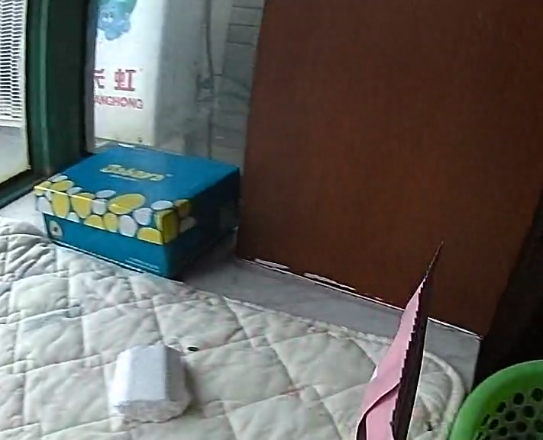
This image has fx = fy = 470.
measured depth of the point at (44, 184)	557 mm
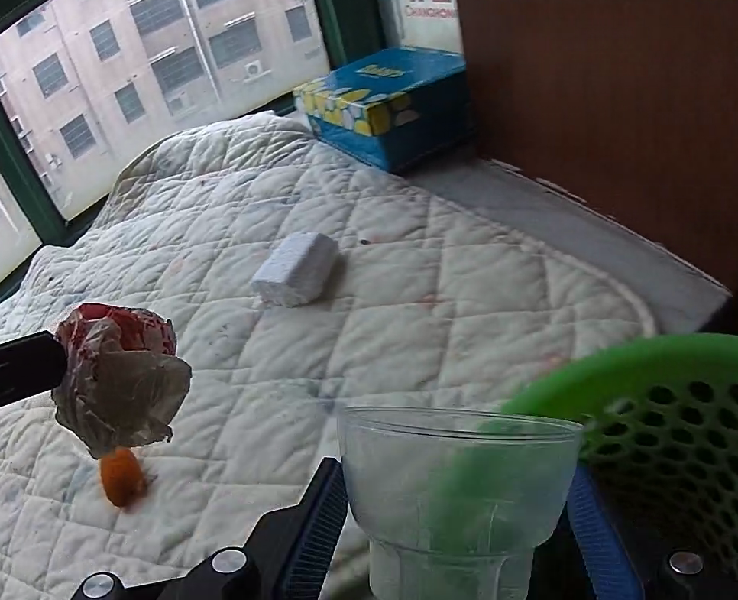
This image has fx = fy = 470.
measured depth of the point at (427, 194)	435 mm
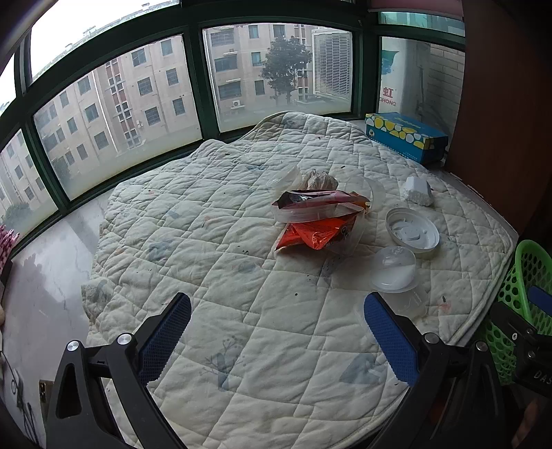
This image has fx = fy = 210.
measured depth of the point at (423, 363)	53 mm
